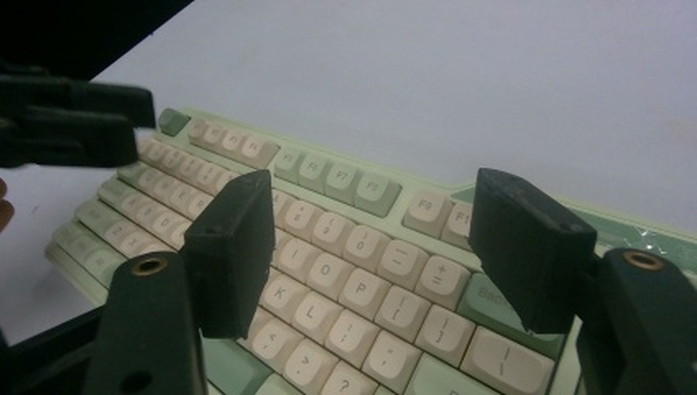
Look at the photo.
the point at column 27, row 328 distance to camera:
22.9 centimetres
closest between the point at column 484, row 292 and the point at column 671, row 278:
the point at column 671, row 278
the point at column 293, row 265 ↔ the point at column 526, row 300 distance:
11.5 centimetres
nearer the camera, the point at column 443, row 99 or the point at column 36, row 139:
the point at column 36, row 139
line length the point at column 484, row 292 to the point at column 671, row 278:
7.6 centimetres
closer one (the point at column 293, row 265, the point at column 526, row 300):
the point at column 526, row 300
d(the point at column 443, row 99, the point at column 36, row 139):
23.4 centimetres
